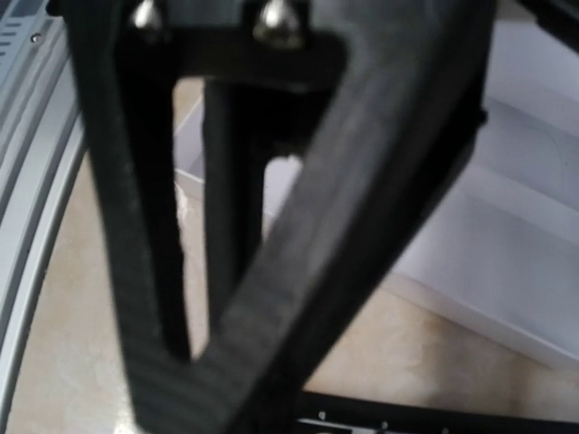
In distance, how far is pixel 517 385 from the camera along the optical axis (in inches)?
9.27

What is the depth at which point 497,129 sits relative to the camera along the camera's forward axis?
294 millimetres

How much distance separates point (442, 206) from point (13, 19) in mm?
383

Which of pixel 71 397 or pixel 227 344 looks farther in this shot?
pixel 71 397

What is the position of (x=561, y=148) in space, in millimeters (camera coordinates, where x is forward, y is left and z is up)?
(287, -190, 47)

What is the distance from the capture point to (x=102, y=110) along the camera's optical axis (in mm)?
66

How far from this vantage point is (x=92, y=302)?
26.3 centimetres

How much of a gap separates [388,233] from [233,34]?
0.05m

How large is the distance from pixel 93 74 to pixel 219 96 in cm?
4.6

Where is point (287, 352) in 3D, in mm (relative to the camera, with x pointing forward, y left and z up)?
(61, 0, -18)

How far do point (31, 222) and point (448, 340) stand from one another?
0.884 ft

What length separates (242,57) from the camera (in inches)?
2.50

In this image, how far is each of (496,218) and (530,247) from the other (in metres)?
0.03

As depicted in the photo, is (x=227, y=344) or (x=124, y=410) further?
(x=124, y=410)

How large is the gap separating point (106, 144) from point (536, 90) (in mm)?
328

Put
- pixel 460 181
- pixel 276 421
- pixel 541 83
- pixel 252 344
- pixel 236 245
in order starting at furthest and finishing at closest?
1. pixel 541 83
2. pixel 460 181
3. pixel 236 245
4. pixel 276 421
5. pixel 252 344

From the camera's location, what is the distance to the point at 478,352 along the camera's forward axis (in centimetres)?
24.4

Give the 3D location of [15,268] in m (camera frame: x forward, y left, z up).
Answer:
(0.271, 0.173, -0.033)

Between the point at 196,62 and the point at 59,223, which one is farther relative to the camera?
the point at 59,223

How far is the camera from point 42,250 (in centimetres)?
27.5

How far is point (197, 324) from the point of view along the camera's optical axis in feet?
0.84

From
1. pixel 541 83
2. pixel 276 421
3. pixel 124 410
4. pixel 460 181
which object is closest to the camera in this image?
pixel 276 421

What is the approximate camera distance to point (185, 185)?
0.28 meters
